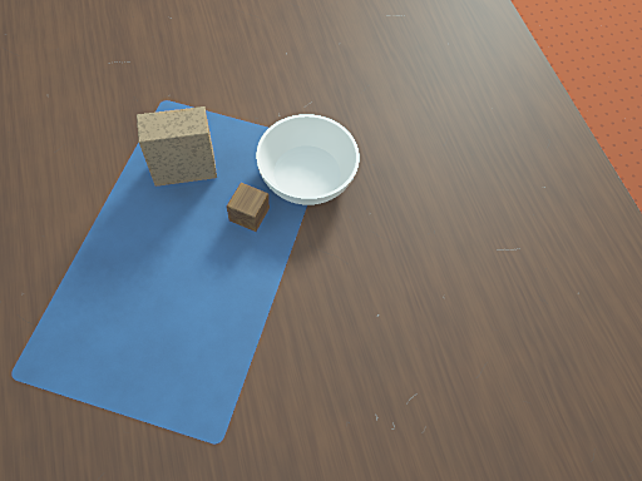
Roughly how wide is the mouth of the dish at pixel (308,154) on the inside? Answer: 10.9 centimeters.
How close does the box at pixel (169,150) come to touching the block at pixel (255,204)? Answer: 4.1 centimeters.
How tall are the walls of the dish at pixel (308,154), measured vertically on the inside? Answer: 3.6 centimeters.
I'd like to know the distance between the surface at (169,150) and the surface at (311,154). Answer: 17.0 centimeters.
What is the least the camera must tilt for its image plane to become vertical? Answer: 62 degrees.
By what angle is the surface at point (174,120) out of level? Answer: 0 degrees.
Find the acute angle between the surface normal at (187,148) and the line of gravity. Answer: 90 degrees.
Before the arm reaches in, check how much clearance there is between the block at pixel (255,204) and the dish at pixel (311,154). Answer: 0.7 centimeters.
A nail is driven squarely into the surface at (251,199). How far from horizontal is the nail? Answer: 90 degrees.
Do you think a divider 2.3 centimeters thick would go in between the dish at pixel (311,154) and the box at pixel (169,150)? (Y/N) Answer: Y.
